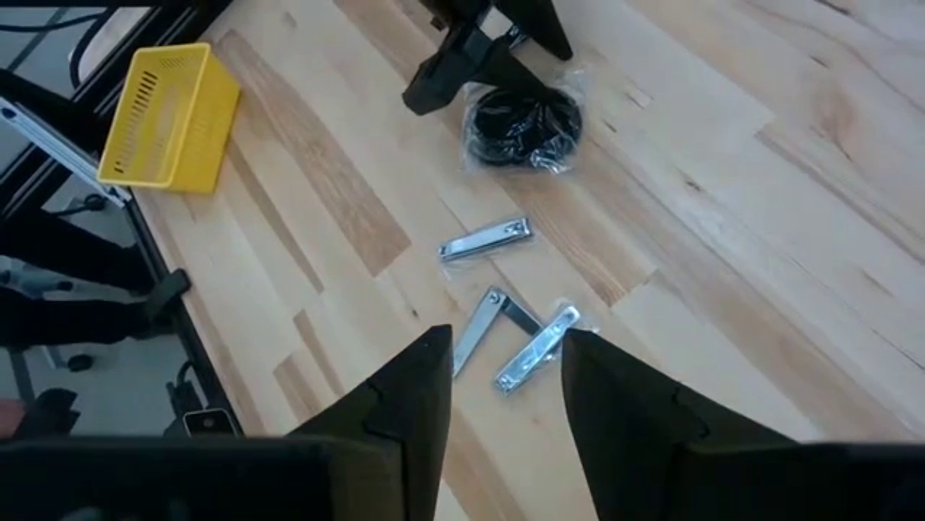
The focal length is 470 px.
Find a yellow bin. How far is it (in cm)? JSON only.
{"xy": [181, 74], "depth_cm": 51.2}
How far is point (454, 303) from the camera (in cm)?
37.8
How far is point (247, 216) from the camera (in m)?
0.473
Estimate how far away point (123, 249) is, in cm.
148.8
